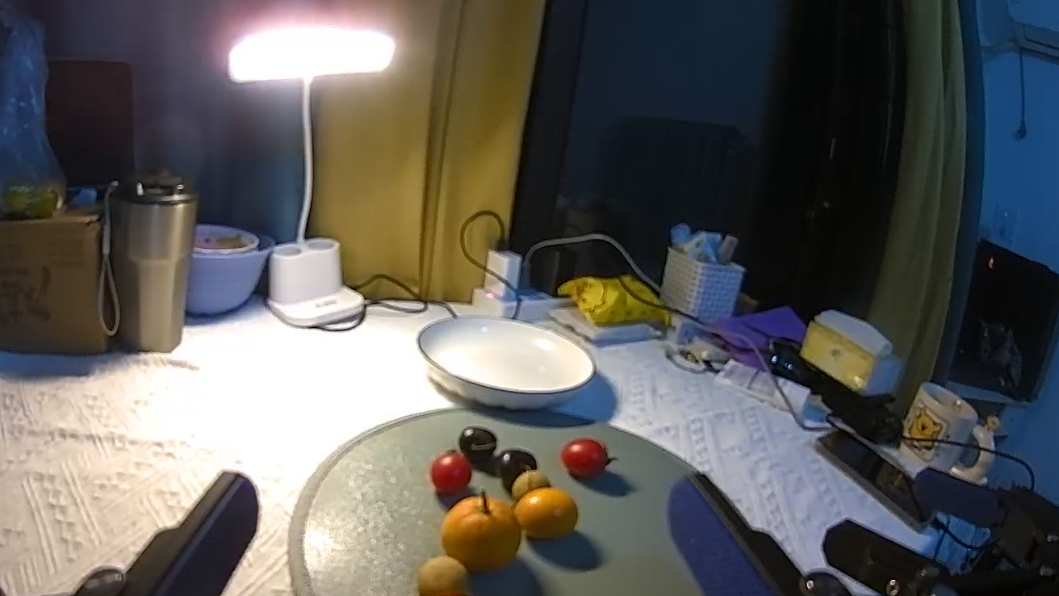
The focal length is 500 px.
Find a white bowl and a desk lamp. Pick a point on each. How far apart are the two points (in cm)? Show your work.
White bowl: pixel (502, 363), depth ~ 51.3 cm
Desk lamp: pixel (304, 290), depth ~ 56.7 cm
Difference in the image plane ~ 24.4 cm
Depth difference = 56.7 - 51.3 = 5.4 cm
Distance = sqrt(difference in the image plane**2 + depth difference**2) = sqrt(24.4**2 + 5.4**2) = 25.0 cm
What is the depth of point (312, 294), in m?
0.576
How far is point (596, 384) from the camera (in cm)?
51.2
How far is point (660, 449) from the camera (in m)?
0.396
